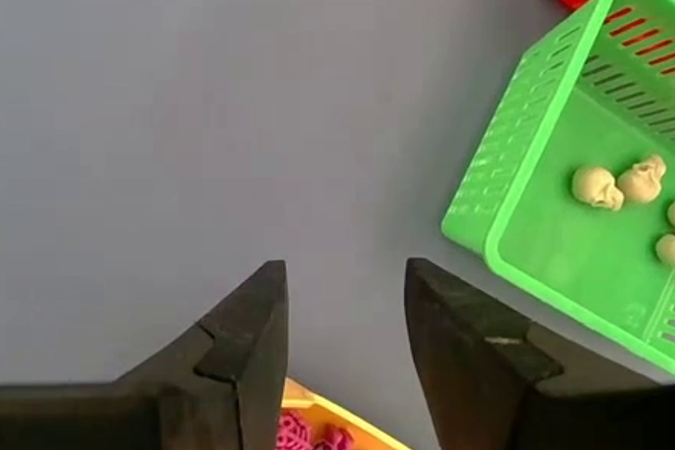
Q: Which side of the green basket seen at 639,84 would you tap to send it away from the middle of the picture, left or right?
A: left
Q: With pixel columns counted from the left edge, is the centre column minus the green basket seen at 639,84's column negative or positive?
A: negative
